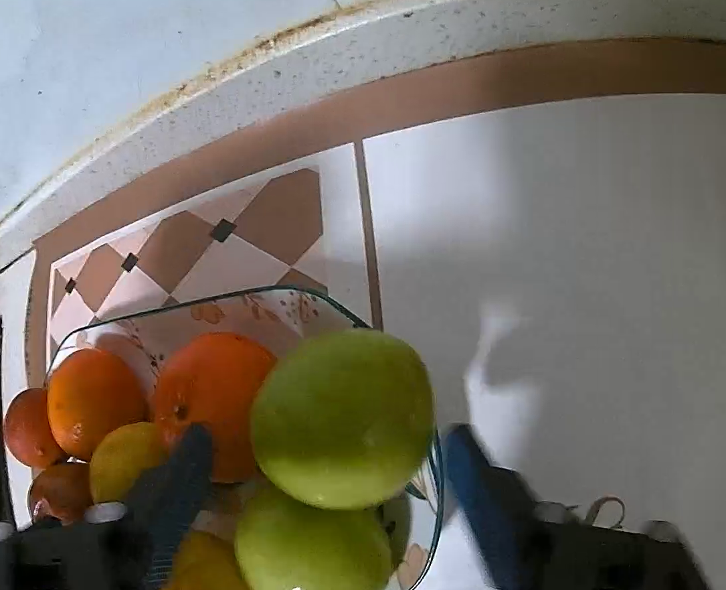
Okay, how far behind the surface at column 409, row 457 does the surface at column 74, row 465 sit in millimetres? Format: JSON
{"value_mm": 78}

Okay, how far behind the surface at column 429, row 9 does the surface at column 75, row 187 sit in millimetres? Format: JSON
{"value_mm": 90}

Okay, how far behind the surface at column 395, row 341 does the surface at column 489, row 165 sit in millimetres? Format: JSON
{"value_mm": 58}

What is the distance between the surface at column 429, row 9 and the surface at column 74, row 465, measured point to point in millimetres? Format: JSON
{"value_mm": 303}

